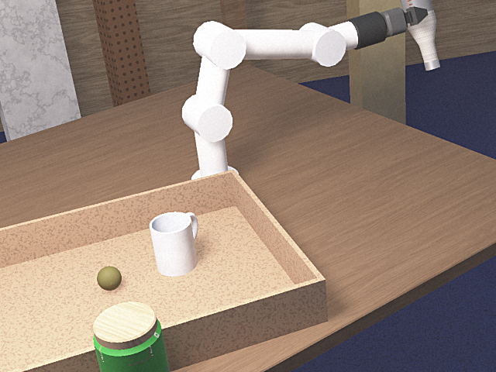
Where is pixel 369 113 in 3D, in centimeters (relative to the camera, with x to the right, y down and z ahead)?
(28.4, -17.0, 176.0)

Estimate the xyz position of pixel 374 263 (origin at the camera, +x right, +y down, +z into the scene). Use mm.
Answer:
(206, 125, 1222)

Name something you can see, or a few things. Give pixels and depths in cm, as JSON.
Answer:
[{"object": "bottle", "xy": [424, 32], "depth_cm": 153.6}, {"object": "mug", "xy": [174, 244], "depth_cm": 121.2}]

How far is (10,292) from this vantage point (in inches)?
49.09

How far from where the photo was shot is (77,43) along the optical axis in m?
3.86

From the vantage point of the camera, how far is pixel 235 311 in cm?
103.6

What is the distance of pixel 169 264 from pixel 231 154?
46.2cm

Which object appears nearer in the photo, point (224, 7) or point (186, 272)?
point (186, 272)

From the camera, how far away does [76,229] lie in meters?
1.34

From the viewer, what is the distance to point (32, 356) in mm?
1096

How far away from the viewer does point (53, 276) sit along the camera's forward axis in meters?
1.28

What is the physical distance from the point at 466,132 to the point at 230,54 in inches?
90.36

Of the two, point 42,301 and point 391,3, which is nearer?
point 42,301

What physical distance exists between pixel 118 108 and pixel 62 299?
0.83 metres

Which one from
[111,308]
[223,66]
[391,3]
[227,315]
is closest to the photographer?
[111,308]

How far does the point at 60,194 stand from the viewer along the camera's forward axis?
1.55 m

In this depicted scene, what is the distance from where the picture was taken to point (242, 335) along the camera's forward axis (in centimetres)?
105.9

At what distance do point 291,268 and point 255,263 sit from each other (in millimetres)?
90
